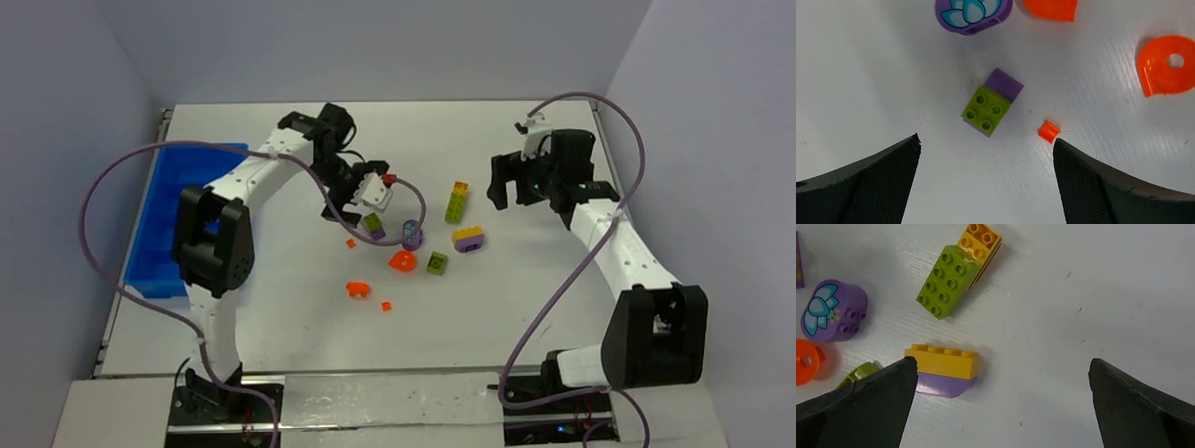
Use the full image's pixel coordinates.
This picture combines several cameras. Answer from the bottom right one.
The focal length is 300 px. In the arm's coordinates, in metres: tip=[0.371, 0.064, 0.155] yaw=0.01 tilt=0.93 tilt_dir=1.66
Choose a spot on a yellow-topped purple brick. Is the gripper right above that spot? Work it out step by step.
Yellow-topped purple brick: at (943, 368)
Where the gripper would land: (1025, 354)
Offset right in the picture ≈ -0.071 m
Offset up in the picture ≈ -0.012 m
Picture right, in the arm's axes = (cos(yaw), sin(yaw)) = (cos(0.01), sin(0.01)) = (1.000, 0.010)
Picture up, in the arm's axes = (-sin(yaw), cos(yaw)) = (-0.010, 1.000)
Move = offset right × picture right + offset up × picture up = -0.071 × (1.000, 0.010) + (-0.012) × (-0.010, 1.000) = (-0.071, -0.013) m
Target = tip + move = (0.371, 0.064) + (-0.071, -0.013) = (0.300, 0.051) m
Distance to move = √((-0.071)² + (-0.013)²) = 0.072 m
Lined up (within 0.02 m)? 0.072 ≥ 0.02, so no
